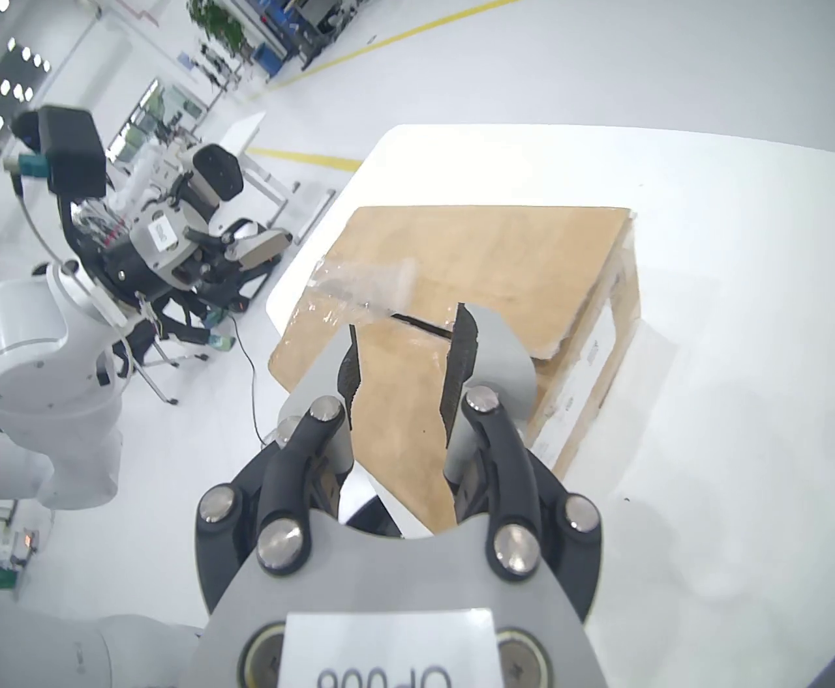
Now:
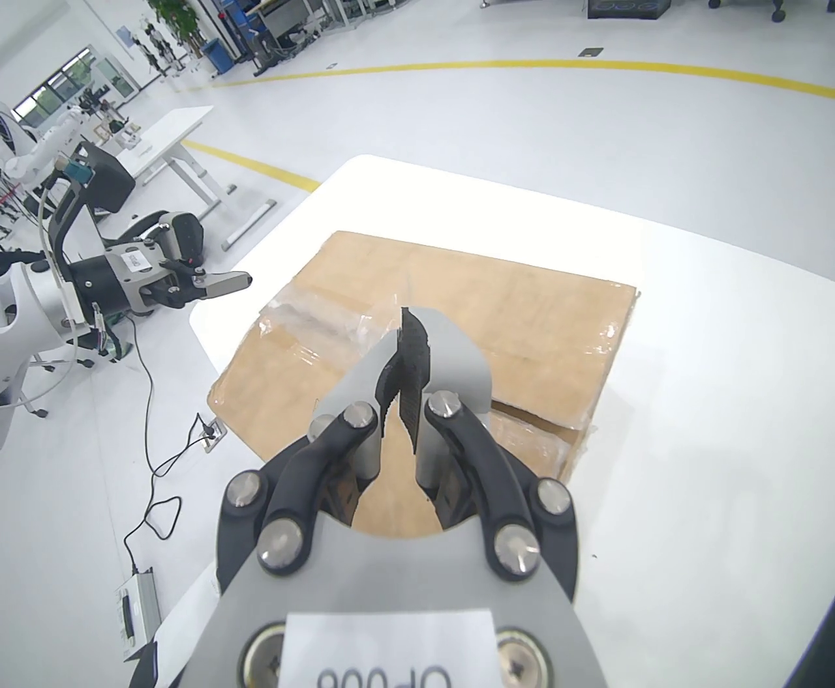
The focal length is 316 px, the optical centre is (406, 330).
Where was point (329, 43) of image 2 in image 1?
[366, 16]
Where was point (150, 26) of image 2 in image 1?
[204, 46]
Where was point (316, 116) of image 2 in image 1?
[362, 97]
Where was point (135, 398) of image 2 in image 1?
[242, 381]
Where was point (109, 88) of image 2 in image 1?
[182, 114]
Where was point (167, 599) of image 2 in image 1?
hidden
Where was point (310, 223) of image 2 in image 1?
[353, 205]
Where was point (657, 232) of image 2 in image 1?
[707, 146]
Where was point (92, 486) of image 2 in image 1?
[217, 455]
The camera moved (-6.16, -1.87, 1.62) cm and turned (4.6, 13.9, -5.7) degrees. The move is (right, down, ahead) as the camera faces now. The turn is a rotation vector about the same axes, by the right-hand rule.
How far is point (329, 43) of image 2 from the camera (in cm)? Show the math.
In image 1: (366, 16)
Lens distortion: too large to triangulate
Estimated depth ≈ 383.2 cm
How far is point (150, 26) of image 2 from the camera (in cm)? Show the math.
In image 1: (204, 46)
Lens distortion: too large to triangulate
Estimated depth ≈ 432.1 cm
